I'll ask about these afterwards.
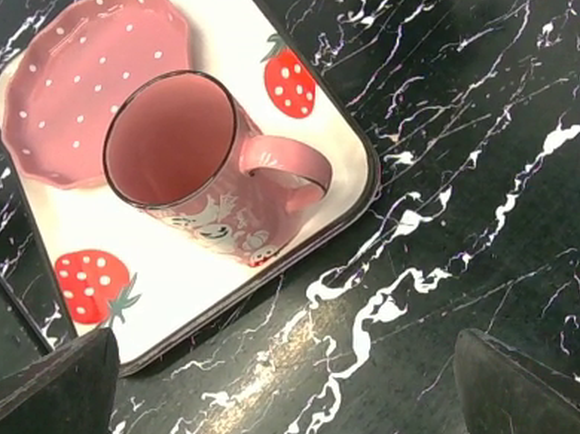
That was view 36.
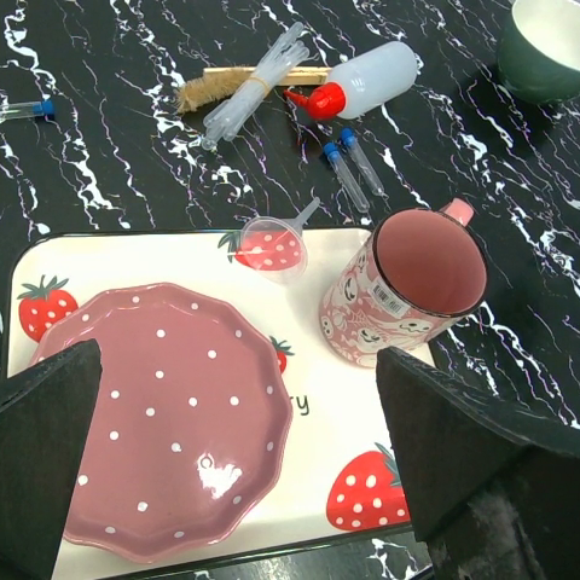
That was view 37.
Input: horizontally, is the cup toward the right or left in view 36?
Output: left
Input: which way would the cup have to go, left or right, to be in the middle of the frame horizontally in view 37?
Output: left
